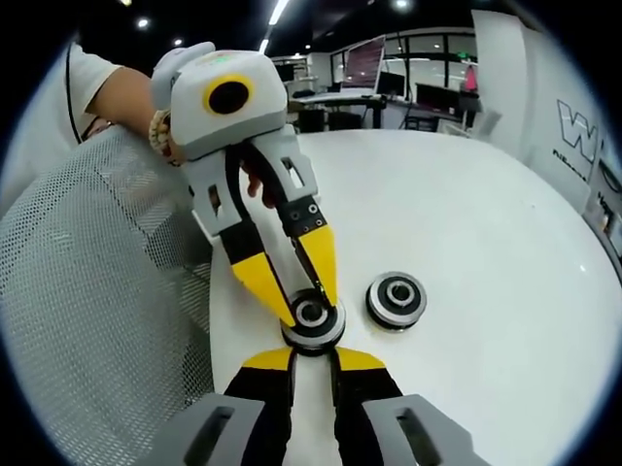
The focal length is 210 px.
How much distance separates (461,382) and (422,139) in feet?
2.060

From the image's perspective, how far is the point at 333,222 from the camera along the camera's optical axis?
0.216 m

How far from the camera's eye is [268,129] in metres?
0.111

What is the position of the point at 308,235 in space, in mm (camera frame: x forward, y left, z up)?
(122, 3, 7)

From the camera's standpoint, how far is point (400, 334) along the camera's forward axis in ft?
0.408

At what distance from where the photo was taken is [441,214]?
0.724 feet

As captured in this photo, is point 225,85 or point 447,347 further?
point 447,347

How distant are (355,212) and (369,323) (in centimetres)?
13.3

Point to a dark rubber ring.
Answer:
(293, 336)

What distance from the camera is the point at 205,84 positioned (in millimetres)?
74

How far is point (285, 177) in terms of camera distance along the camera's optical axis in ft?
0.402

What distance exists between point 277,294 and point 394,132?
635 mm

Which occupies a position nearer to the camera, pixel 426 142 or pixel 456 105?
pixel 426 142

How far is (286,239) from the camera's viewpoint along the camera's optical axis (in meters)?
0.202

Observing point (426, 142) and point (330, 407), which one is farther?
point (426, 142)

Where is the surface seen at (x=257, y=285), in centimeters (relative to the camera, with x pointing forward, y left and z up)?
(11.2, 3.2, -2.2)

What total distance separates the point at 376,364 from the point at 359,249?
11.5cm

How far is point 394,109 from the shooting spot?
5.282 ft
